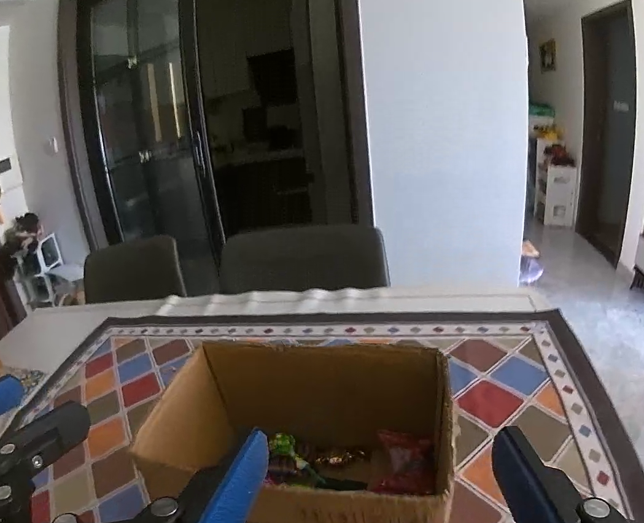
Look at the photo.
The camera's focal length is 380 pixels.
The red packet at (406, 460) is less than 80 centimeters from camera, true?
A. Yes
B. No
A
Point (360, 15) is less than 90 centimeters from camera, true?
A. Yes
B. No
B
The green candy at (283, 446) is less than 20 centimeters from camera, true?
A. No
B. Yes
A
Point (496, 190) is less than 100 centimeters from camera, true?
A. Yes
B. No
B
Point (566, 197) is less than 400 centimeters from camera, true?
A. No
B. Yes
B
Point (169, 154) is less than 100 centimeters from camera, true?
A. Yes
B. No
B
